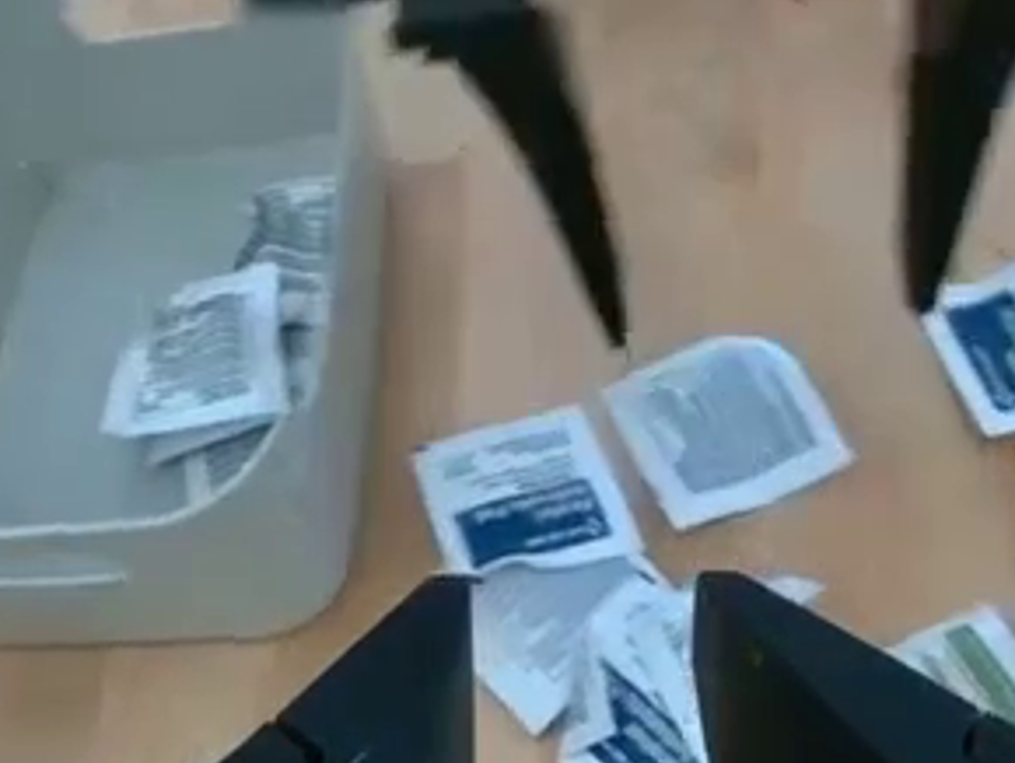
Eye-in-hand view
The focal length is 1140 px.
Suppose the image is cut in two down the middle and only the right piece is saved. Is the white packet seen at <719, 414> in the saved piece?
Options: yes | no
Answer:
yes
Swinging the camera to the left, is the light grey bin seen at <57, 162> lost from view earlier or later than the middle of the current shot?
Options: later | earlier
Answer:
later
